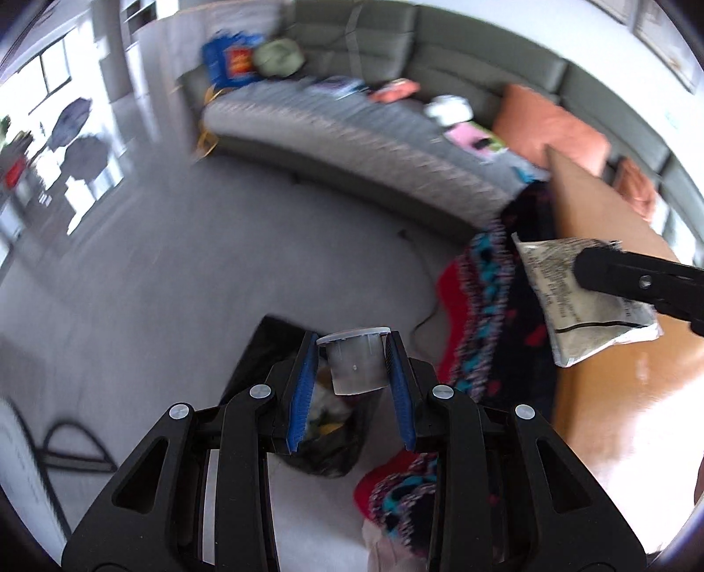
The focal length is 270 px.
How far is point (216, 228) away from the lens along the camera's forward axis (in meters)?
1.11

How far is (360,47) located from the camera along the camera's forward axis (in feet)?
3.31

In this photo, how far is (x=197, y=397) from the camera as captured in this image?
28.67 inches

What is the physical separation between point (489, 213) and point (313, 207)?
760 millimetres

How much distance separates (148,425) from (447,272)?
3.756 ft

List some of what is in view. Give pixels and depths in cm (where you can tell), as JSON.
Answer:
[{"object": "wooden tabletop", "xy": [616, 352]}, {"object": "patterned rug", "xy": [484, 308], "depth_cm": 61.9}, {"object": "small grey lidded cup", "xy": [355, 363], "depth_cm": 10.0}, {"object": "open black trash bag", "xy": [328, 445], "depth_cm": 54.1}]

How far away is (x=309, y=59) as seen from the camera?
1102mm

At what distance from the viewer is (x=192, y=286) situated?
0.94 metres

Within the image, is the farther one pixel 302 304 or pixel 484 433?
pixel 302 304

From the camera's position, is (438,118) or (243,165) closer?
(438,118)

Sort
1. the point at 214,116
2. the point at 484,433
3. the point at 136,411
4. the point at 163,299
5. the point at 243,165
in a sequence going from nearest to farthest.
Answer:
1. the point at 484,433
2. the point at 136,411
3. the point at 163,299
4. the point at 214,116
5. the point at 243,165

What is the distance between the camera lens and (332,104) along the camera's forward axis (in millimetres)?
933

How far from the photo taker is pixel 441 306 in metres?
0.98

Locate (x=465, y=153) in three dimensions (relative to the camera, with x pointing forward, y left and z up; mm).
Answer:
(819, -389, 443)

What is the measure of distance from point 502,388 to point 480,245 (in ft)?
1.35

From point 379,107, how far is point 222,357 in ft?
3.72

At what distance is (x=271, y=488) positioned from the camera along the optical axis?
59.9 cm

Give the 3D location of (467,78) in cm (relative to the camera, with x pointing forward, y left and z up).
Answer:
(91.8, -52.9, 93.8)
